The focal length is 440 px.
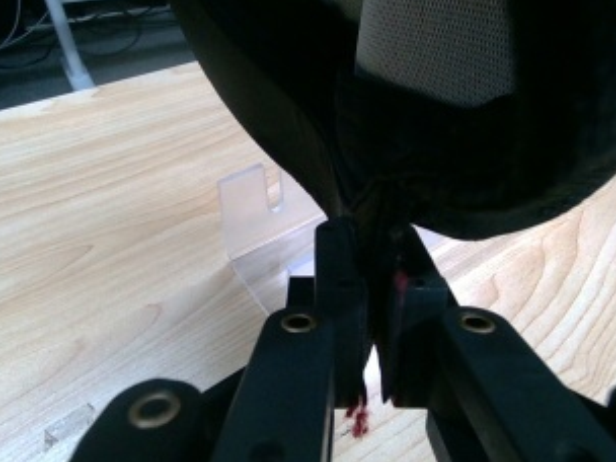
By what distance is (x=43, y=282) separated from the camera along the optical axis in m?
0.256

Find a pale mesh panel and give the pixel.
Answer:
(436, 41)

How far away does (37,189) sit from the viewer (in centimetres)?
30.4

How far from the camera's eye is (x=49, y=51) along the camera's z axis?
161.6 centimetres

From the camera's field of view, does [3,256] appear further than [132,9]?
No

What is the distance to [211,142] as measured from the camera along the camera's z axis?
0.349 metres

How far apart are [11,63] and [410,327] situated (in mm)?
1904

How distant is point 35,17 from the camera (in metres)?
1.628

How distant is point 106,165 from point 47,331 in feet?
0.439

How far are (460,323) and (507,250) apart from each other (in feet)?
0.816

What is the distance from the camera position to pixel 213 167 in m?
0.331

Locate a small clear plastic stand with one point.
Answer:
[256,221]

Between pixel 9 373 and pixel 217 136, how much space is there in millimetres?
213

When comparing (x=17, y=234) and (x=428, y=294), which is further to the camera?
(x=17, y=234)

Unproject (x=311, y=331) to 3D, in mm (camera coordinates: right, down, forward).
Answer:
(1, 16, 71)

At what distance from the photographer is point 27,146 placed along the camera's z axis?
33.0cm

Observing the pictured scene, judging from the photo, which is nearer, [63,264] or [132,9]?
[63,264]

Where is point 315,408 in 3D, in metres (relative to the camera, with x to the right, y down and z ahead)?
(0.001, 0.022, 0.056)

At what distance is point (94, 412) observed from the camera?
0.211m
